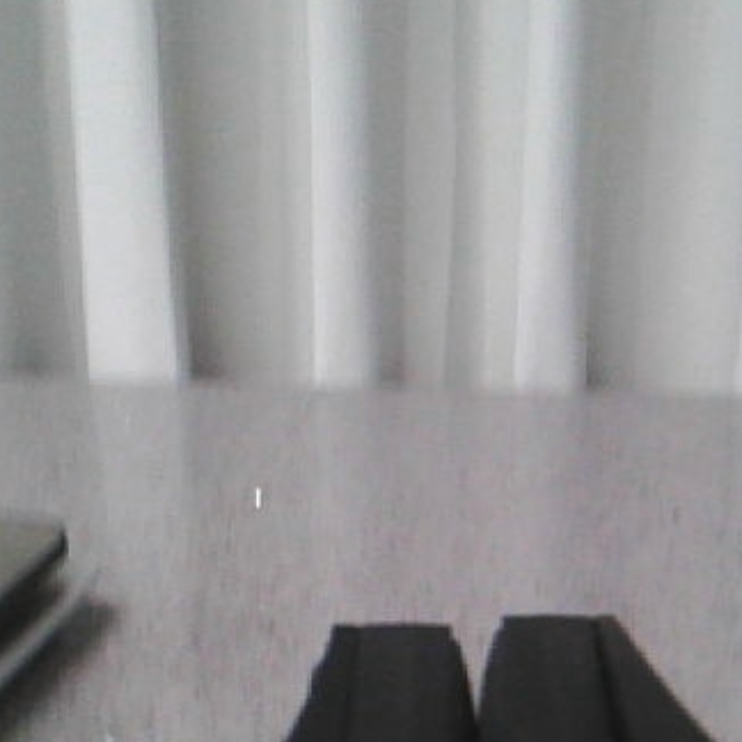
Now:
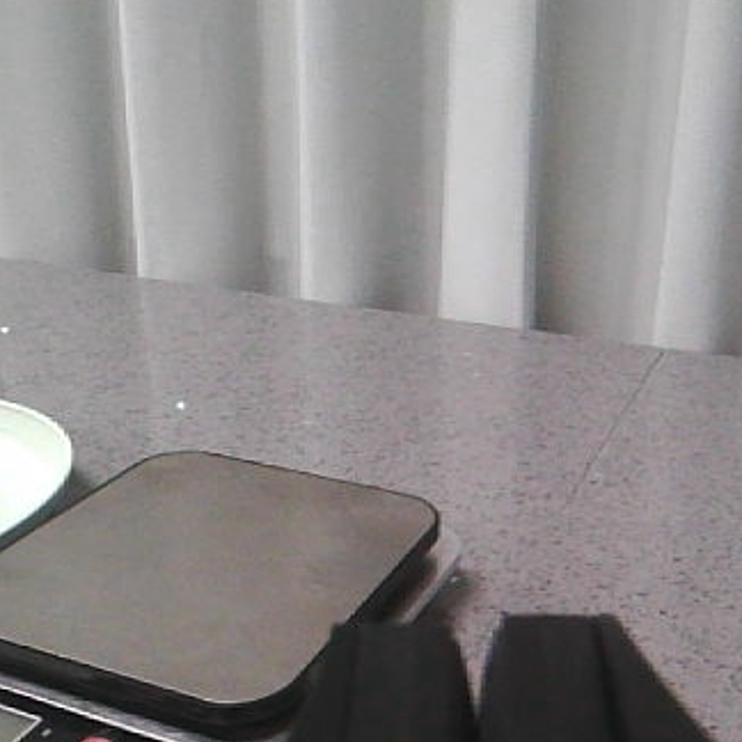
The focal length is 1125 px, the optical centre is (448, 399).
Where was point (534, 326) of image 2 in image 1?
[193, 381]
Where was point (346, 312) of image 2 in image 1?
out of view
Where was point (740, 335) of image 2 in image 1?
[398, 368]
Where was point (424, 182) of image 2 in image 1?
[59, 244]
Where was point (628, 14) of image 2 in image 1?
[250, 62]
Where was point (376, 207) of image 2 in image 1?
[7, 273]
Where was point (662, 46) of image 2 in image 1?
[287, 91]
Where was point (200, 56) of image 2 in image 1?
out of view
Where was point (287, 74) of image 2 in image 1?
out of view
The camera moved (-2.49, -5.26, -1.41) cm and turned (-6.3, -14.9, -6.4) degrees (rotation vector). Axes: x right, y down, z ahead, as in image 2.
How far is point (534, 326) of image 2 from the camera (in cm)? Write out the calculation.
Match in image 1: (193, 381)
Lens distortion: small
With the camera's turn undone = (193, 381) rotated by (6.3, 14.9, 6.4) degrees = (499, 246)
Parallax in y = 246 - 326 = -80 px
Pixels from centre = 246 - 399 = -153 px
Depth = (focal length × move down - pixels from centre × move ahead) / parallax = (1125 × (-5.26) - (-153) × (-1.41)) / (-80) = (-5917.5 - 215.73) / (-80) = -6133.23 / (-80) = 76.7 cm
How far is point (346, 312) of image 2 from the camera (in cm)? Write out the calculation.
Match in image 1: out of view, so can't triangulate
Depth ≈ 77.3 cm
